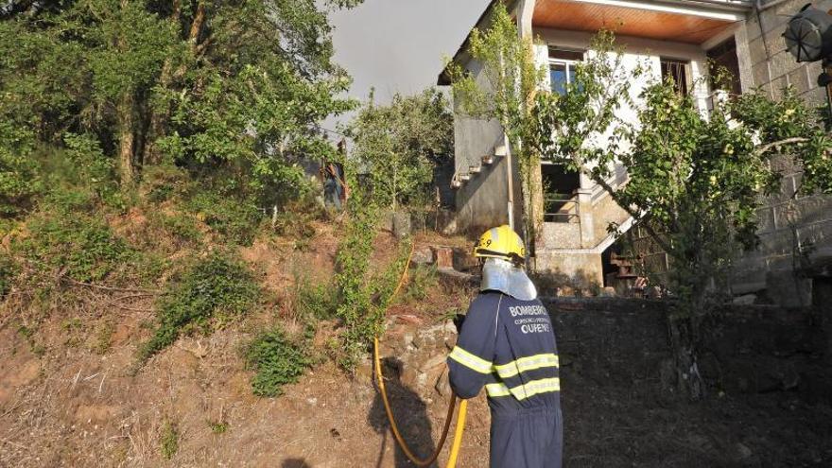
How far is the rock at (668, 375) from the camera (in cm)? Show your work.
Edge pixels: (667, 358), (670, 391)
Physical size ≈ 41.4 cm
Size in the image = sqrt((670 - 667)^2 + (391 - 358)^2) = 33 px
Focal length ≈ 550 px
Depth = focal length * physical size / size in the image = 550 * 41.4 / 33 = 690.0 cm
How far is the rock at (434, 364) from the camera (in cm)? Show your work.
Edge pixels: (419, 369), (447, 356)
Physical size ≈ 36.5 cm
Size in the image = sqrt((447 - 419)^2 + (369 - 356)^2) = 31 px
Depth = focal length * physical size / size in the image = 550 * 36.5 / 31 = 647.6 cm
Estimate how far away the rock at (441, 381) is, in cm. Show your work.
Edge pixels: (443, 369), (447, 395)
Physical size ≈ 29.8 cm
Size in the image = sqrt((447 - 443)^2 + (395 - 369)^2) = 26 px
Depth = focal length * physical size / size in the image = 550 * 29.8 / 26 = 630.4 cm
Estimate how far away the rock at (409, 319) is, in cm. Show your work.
Edge pixels: (397, 318), (421, 320)
Physical size ≈ 32.0 cm
Size in the image = sqrt((421 - 397)^2 + (320 - 318)^2) = 24 px
Depth = focal length * physical size / size in the image = 550 * 32.0 / 24 = 733.3 cm
